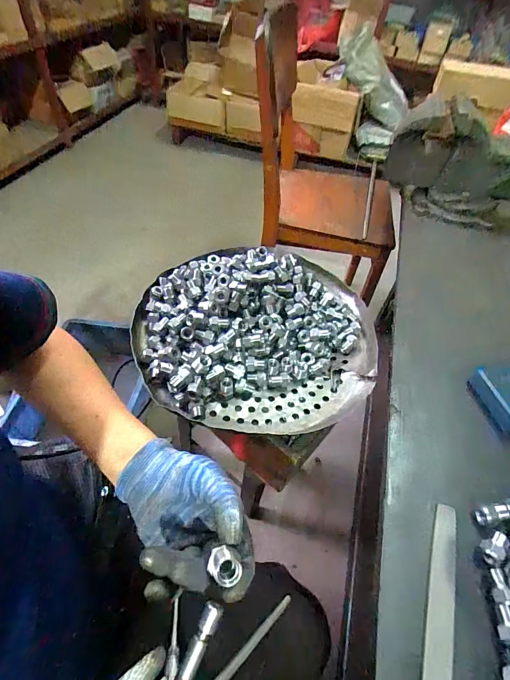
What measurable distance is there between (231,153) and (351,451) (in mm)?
1719

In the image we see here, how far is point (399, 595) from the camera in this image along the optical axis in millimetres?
351

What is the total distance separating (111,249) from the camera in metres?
1.641

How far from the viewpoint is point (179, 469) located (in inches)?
11.18

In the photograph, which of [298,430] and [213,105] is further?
[213,105]

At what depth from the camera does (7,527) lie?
1.231ft

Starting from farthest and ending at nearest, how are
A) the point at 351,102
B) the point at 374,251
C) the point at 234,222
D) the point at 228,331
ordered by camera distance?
the point at 351,102 → the point at 234,222 → the point at 374,251 → the point at 228,331

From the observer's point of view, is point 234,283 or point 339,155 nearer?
point 234,283

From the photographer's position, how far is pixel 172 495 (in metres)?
0.279

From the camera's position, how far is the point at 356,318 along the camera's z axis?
60.8cm

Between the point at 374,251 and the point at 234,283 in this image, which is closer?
the point at 234,283

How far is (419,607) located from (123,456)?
1.049ft

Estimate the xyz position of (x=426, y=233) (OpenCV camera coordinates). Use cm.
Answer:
(40.6, -25.1, 83.7)

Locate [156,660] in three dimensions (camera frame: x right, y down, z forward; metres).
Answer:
(-0.051, 0.166, 0.184)

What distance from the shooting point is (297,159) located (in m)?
2.347

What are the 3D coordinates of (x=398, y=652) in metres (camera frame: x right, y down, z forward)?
(0.131, 0.285, 0.322)

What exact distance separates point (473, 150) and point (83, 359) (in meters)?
0.845

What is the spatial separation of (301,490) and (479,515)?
672 mm

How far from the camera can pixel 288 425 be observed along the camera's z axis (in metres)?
0.491

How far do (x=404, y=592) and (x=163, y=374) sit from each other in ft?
1.231

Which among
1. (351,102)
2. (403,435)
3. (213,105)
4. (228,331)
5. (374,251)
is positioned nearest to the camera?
(403,435)

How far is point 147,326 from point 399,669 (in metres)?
0.504

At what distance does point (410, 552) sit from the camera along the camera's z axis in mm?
371
